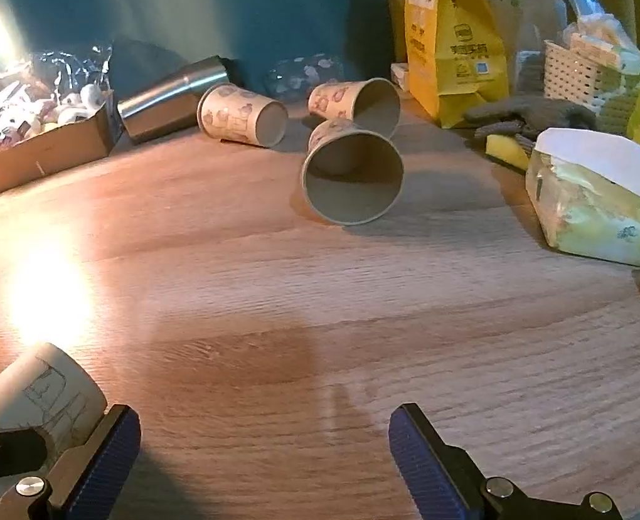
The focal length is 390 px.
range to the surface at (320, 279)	249 millimetres.
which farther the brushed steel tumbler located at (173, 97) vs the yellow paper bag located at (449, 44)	The brushed steel tumbler.
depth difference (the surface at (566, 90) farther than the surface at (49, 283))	63 millimetres.
